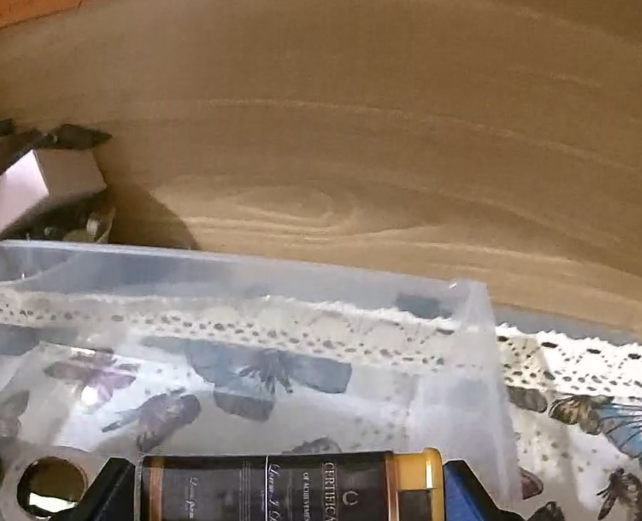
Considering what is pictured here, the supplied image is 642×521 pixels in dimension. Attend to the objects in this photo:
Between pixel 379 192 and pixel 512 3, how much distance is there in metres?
0.152

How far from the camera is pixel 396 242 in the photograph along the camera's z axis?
31.0 cm

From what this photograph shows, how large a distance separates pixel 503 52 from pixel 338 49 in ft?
0.317

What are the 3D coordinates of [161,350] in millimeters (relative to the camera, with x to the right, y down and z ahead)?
(-91, 50, 244)

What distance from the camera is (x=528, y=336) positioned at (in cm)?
24.3

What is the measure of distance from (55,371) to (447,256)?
263 millimetres

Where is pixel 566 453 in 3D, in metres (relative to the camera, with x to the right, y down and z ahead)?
(0.129, 0.091, 0.193)

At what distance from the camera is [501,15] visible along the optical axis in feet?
0.731

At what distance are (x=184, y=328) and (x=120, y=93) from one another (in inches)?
6.65

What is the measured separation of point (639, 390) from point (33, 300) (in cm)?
37.3

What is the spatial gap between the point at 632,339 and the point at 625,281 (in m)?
0.067

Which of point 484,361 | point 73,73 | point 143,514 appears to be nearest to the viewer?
point 143,514

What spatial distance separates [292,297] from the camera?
24.9 centimetres

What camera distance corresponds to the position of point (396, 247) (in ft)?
1.022

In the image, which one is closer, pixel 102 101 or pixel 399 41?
pixel 399 41

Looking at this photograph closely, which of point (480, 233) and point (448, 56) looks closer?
point (448, 56)

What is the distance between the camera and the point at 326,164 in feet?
0.953

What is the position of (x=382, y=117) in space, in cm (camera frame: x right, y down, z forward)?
(3.8, -8.9, 26.9)

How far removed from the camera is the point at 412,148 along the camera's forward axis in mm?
276

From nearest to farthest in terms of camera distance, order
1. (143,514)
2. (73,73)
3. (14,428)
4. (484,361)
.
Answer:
1. (143,514)
2. (484,361)
3. (14,428)
4. (73,73)

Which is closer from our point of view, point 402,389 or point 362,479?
point 362,479

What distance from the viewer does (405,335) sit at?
0.249 metres

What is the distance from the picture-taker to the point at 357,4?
23.5 cm
